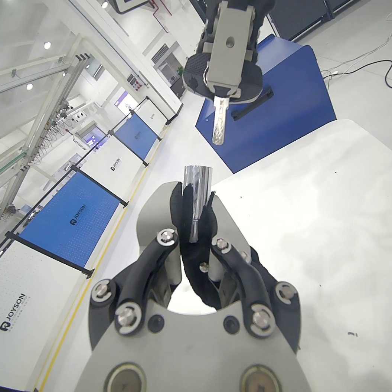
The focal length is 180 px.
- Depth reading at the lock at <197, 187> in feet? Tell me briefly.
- Depth: 0.4 ft.
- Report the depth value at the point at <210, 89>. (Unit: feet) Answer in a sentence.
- The depth is 0.4 ft.
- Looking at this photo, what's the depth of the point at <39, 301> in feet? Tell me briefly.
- Roughly 7.7 ft from the viewpoint.
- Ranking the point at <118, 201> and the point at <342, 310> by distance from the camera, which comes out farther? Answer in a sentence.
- The farther one is the point at <118, 201>.
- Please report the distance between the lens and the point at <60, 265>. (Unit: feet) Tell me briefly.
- 8.9 ft from the camera.
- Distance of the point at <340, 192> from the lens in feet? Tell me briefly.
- 1.2 ft, roughly.
